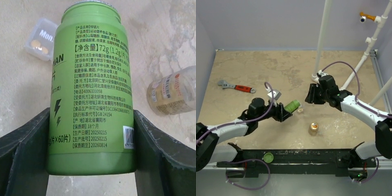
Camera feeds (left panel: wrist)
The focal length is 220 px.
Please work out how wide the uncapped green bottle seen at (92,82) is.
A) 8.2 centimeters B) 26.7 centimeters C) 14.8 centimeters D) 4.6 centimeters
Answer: D) 4.6 centimeters
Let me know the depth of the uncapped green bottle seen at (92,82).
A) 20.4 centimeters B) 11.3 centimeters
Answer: B) 11.3 centimeters
